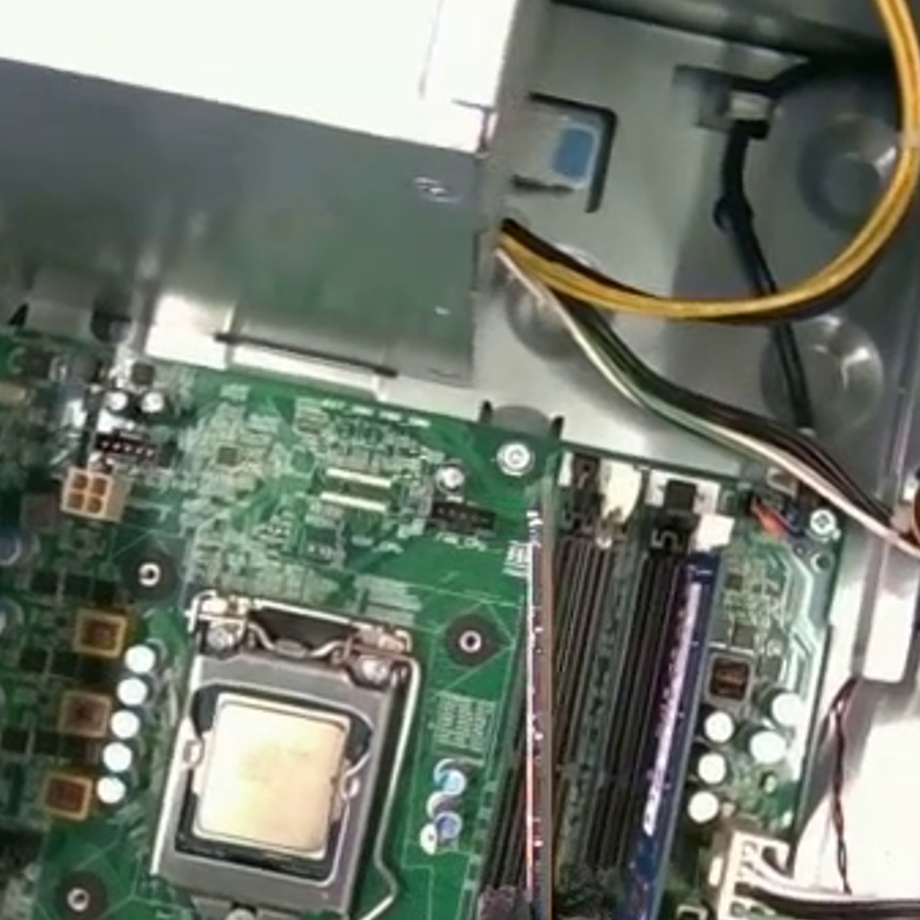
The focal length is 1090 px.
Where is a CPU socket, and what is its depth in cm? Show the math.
Pixel: (296, 727)
Edge pixels: (253, 904), (312, 613)
Span in the image = sqrt((312 - 253)^2 + (904 - 613)^2) = 297 px
True span: about 6.6 cm
Depth = focal length * true span / span in the image = 1090 * 6.6 / 297 = 24.2 cm
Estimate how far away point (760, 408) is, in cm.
26.4
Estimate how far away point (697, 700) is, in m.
0.223
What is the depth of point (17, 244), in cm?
20.5
